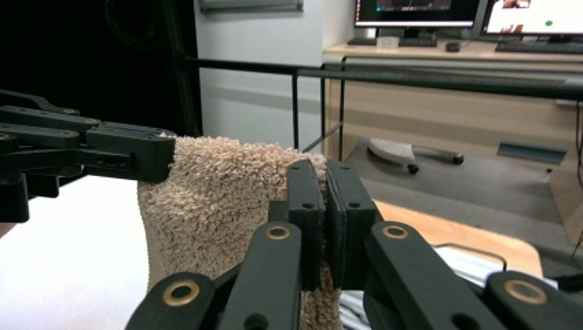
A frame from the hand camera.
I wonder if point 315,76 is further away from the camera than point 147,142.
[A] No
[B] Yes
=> [B] Yes
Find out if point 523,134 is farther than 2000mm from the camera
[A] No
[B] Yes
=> [A] No
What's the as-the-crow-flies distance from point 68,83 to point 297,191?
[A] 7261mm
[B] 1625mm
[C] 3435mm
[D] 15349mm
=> [B] 1625mm
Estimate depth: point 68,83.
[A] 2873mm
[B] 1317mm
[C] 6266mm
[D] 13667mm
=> [B] 1317mm
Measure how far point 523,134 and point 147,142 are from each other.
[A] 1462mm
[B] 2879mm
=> [A] 1462mm
